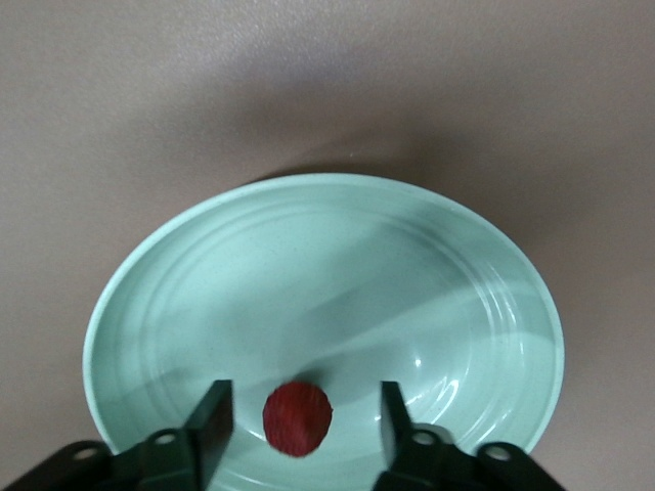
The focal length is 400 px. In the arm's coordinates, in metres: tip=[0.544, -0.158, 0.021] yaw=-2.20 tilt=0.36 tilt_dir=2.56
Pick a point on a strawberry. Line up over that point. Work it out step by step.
Strawberry: pixel (297, 413)
Going straight down, the gripper lands at: (307, 362)
Gap right in the picture ~ -0.004 m
Gap up in the picture ~ -0.008 m
Picture right, in the arm's axes = (cos(yaw), sin(yaw)) = (cos(-2.20), sin(-2.20)) = (-0.589, -0.808)
Picture up, in the arm's axes = (-sin(yaw), cos(yaw)) = (0.808, -0.589)
Move = gap right * picture right + gap up * picture up = -0.004 * (-0.589, -0.808) + (-0.008) * (0.808, -0.589) = (-0.004, 0.008) m
Target = tip + move = (0.544, -0.158) + (-0.004, 0.008) = (0.540, -0.150) m
Distance to move = sqrt((-0.004)**2 + 0.008**2) = 0.009 m
Lined up already (within 0.02 m)? 0.009 < 0.02, so yes
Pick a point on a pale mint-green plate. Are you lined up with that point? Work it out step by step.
Pale mint-green plate: pixel (349, 281)
Going straight down, the gripper lands at: (307, 362)
Gap right in the picture ~ 0.019 m
Gap up in the picture ~ 0.042 m
Picture right, in the arm's axes = (cos(yaw), sin(yaw)) = (cos(-2.20), sin(-2.20)) = (-0.589, -0.808)
Picture up, in the arm's axes = (-sin(yaw), cos(yaw)) = (0.808, -0.589)
Move = gap right * picture right + gap up * picture up = 0.019 * (-0.589, -0.808) + 0.042 * (0.808, -0.589) = (0.023, -0.040) m
Target = tip + move = (0.544, -0.158) + (0.023, -0.040) = (0.567, -0.198) m
Distance to move = sqrt(0.023**2 + (-0.040)**2) = 0.046 m
Lined up (within 0.02 m)? 0.046 >= 0.02, so no
